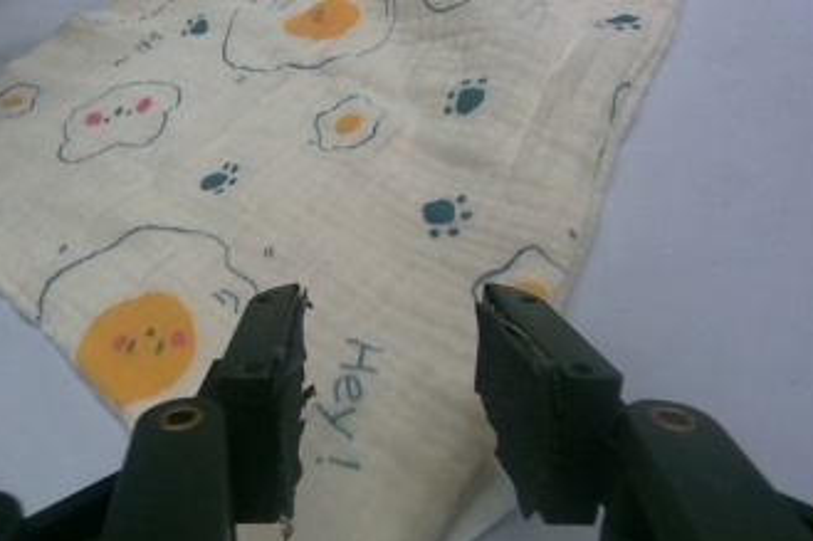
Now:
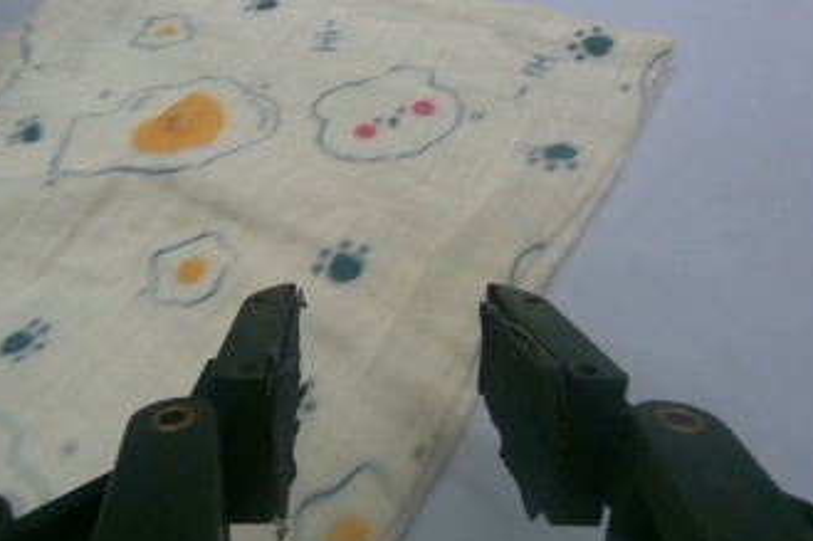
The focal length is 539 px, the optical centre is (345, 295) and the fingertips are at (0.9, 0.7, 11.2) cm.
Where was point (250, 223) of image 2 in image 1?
[392, 89]
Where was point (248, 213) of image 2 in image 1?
[389, 82]
